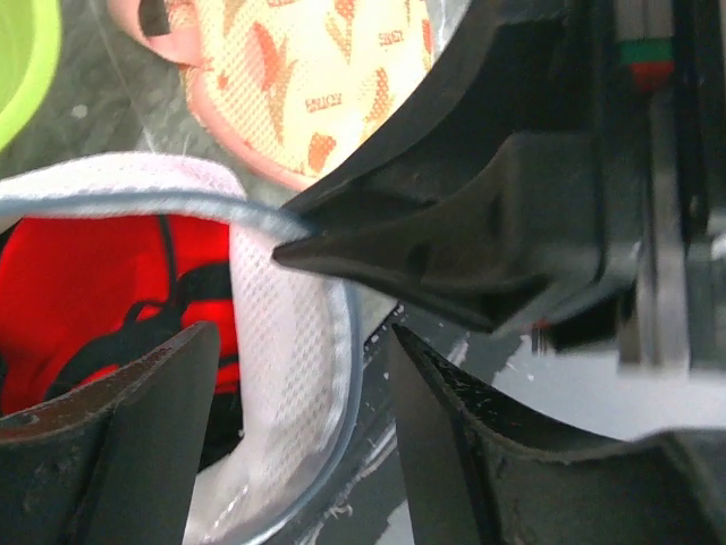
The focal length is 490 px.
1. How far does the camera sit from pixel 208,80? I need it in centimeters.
22.1 cm
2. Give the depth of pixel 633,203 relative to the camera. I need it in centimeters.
7.5 cm
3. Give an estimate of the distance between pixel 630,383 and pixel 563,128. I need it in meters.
0.488 m
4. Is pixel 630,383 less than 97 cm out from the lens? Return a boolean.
true
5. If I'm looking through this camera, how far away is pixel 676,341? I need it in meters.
0.077 m
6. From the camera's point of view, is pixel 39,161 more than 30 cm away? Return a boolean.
false
